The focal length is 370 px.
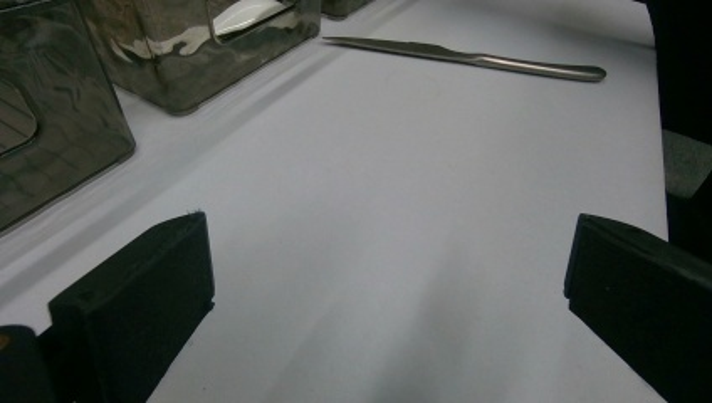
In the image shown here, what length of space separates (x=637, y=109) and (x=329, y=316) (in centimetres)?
27.9

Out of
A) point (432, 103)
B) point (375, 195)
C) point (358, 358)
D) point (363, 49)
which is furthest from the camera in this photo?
point (363, 49)

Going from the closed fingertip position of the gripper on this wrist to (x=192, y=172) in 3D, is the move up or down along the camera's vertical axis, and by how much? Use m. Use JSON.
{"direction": "up", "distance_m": 0.023}

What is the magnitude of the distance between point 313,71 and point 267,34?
0.126ft

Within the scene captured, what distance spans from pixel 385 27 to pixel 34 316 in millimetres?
306

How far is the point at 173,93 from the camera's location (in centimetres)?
20.2

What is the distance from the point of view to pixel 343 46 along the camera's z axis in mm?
289

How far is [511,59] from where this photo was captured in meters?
0.288

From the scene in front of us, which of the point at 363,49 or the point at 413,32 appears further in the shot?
the point at 413,32

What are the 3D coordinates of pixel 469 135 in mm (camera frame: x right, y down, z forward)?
(71, -42, 230)

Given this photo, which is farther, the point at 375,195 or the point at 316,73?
the point at 316,73

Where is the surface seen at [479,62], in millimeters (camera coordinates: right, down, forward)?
(97, -110, 287)

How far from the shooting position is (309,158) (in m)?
0.202

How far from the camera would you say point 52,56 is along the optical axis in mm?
138

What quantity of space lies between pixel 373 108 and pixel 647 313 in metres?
0.196

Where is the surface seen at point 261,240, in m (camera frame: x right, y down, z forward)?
(-0.043, 0.017, 0.164)

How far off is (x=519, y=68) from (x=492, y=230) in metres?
0.171

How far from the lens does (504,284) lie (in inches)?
6.38

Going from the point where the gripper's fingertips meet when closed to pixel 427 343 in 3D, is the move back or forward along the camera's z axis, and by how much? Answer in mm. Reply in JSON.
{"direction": "forward", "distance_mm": 28}

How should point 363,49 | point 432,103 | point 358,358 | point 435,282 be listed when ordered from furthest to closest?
point 363,49, point 432,103, point 435,282, point 358,358

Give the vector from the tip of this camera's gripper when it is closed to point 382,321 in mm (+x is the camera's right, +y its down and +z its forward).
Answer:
(1, 40, 32)

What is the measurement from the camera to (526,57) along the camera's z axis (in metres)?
0.309

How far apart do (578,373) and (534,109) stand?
7.14 inches

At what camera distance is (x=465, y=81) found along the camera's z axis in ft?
0.894

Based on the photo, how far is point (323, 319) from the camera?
0.143 meters

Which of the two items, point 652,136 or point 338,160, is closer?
point 338,160

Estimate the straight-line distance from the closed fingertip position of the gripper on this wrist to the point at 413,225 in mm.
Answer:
68
